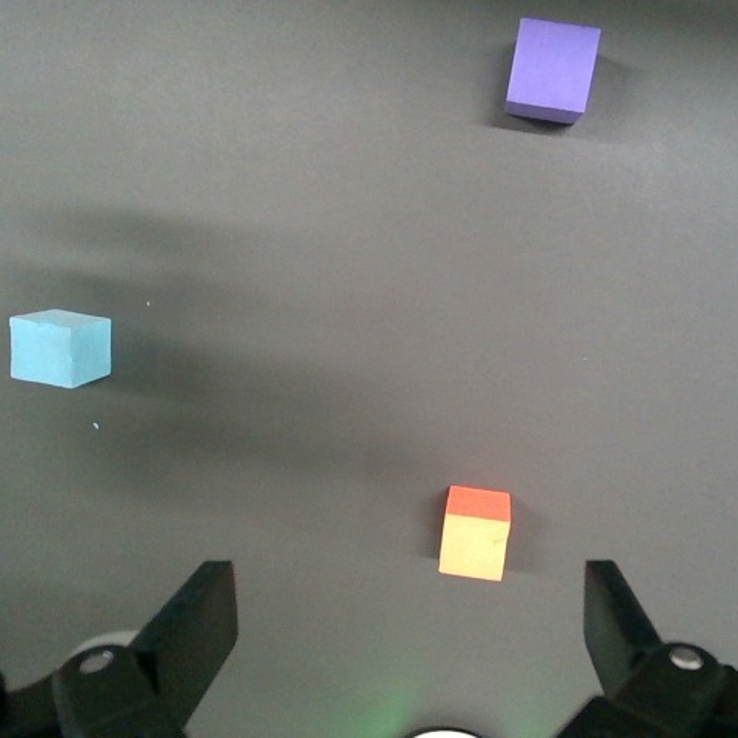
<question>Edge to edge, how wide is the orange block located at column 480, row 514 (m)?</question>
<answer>0.058 metres</answer>
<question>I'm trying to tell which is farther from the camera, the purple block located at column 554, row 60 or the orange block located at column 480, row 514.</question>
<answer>the orange block</answer>
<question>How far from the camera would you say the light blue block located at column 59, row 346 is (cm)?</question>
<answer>55.0 centimetres</answer>
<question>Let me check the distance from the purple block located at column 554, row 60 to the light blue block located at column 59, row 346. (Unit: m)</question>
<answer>0.501 metres</answer>
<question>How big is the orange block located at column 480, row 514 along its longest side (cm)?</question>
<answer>8.5 centimetres</answer>
